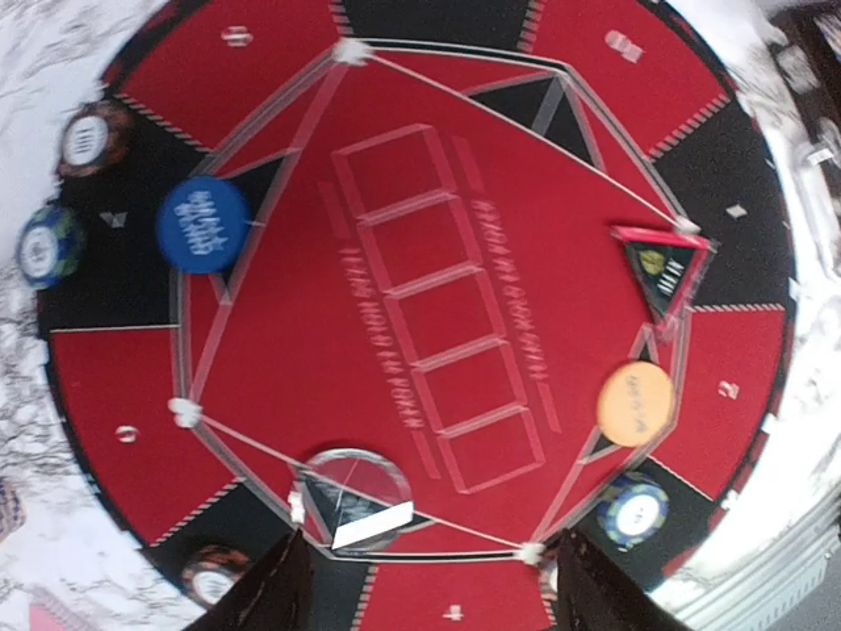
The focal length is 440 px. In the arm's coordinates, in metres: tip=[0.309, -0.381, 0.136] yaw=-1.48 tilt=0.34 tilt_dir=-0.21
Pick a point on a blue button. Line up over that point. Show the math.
Blue button: at (203, 229)
Where the gripper would land: (406, 405)
Gap right in the picture ≈ -0.098 m
Gap up in the picture ≈ 0.089 m
Picture right, in the arm's axes = (cos(yaw), sin(yaw)) = (cos(-1.48), sin(-1.48)) = (0.091, -0.996)
Picture up, in the arm's axes = (-sin(yaw), cos(yaw)) = (0.996, 0.091)
Move = gap right × picture right + gap up × picture up = -0.098 × (0.091, -0.996) + 0.089 × (0.996, 0.091) = (0.080, 0.106) m
Goal = tip + move = (0.309, -0.381) + (0.080, 0.106) = (0.389, -0.275) m
Length of the move = √(0.080² + 0.106²) = 0.133 m
Lined up before the move (within 0.02 m)? 0.133 ≥ 0.02, so no
